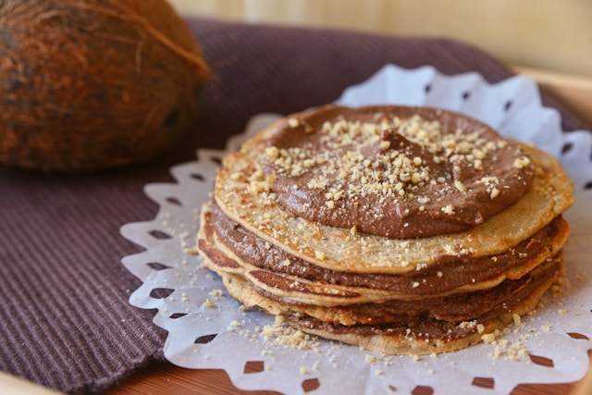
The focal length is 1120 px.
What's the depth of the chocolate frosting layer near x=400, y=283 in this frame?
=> Around 0.399m.
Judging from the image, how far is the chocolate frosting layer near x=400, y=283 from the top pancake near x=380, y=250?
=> Around 0.016m.
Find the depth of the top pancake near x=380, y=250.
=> Around 0.409m.
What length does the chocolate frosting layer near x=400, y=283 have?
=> Around 0.126m.
